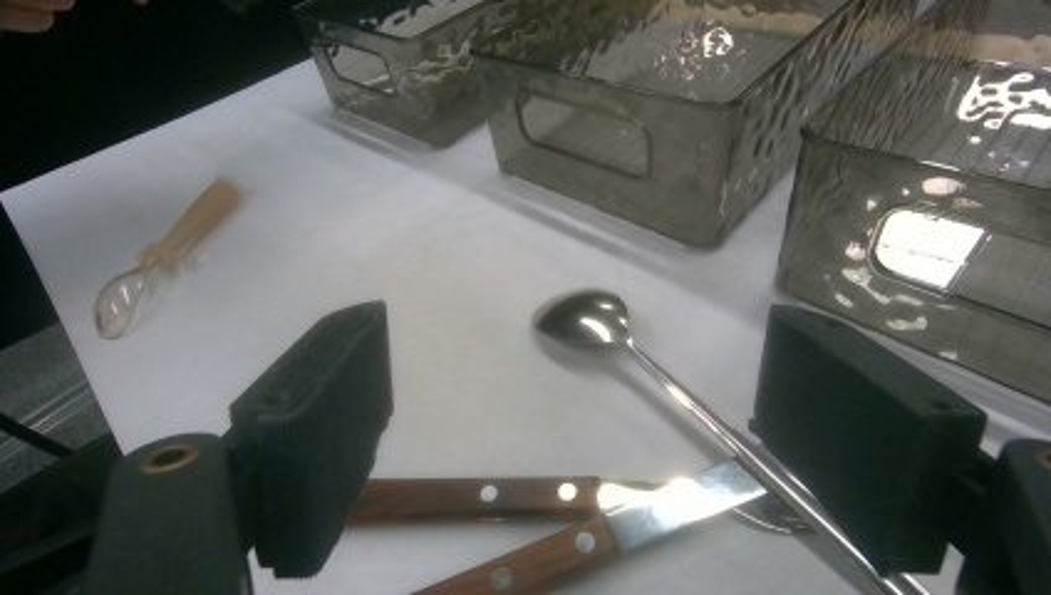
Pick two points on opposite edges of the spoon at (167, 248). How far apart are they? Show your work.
Actual size ≈ 12.1 cm
Edge pixels: (96, 329), (226, 182)
Size in pixels = √((226 - 96)² + (329 - 182)²) = 196 px
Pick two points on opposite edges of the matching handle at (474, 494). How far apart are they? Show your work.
Actual size ≈ 1.3 cm
Edge pixels: (474, 480), (474, 520)
Size in pixels = 520 - 480 = 40 px
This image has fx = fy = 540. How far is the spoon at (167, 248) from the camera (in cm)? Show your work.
Distance from the camera = focal length · actual size / size in pixels = 540 · 12.1 / 196 = 33.3 cm
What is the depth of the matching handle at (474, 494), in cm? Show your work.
Distance from the camera = focal length · actual size / size in pixels = 540 · 1.3 / 40 = 17.6 cm
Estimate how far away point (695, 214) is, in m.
0.25
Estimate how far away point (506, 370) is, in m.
0.23
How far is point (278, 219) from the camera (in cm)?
34.4
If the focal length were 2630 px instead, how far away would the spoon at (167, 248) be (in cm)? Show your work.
Distance from the camera = focal length · actual size / size in pixels = 2630 · 12.1 / 196 = 162.4 cm
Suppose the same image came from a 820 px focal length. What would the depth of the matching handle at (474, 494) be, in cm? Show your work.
Distance from the camera = focal length · actual size / size in pixels = 820 · 1.3 / 40 = 26.6 cm
